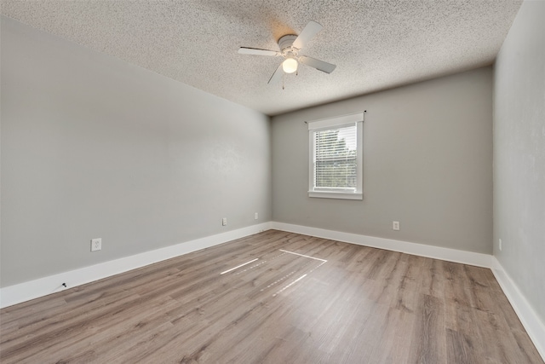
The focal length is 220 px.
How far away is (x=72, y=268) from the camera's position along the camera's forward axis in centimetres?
219

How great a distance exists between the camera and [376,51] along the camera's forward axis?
2.37 m

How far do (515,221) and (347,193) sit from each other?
6.61ft

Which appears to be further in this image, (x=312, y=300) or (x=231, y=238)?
(x=231, y=238)

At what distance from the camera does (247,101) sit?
151 inches

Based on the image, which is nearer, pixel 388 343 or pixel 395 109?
pixel 388 343

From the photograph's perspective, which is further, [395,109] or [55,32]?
[395,109]

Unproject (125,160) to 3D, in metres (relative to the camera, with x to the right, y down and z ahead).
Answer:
(-1.73, -0.25, 2.58)

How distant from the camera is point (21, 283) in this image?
191 cm

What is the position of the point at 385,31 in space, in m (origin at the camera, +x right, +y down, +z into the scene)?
(1.06, -1.41, 2.05)

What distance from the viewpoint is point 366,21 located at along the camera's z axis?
1.92 metres

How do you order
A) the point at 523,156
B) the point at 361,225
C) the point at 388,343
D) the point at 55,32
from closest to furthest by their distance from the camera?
the point at 388,343
the point at 523,156
the point at 55,32
the point at 361,225

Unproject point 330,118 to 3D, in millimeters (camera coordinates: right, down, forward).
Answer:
(1048, -1132, 3924)

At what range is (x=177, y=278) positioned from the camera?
239 centimetres

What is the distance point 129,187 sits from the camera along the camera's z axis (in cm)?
261

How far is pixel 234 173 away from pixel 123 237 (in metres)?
1.94

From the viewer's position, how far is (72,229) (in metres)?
2.19

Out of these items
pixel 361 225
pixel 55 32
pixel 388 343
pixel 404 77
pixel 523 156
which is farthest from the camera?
pixel 361 225

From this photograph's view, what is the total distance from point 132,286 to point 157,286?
0.24 metres

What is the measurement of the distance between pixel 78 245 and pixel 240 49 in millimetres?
2510

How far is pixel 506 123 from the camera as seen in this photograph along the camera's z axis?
2.14 metres

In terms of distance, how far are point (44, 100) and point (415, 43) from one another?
3.65 metres

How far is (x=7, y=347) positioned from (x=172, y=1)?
2634 mm
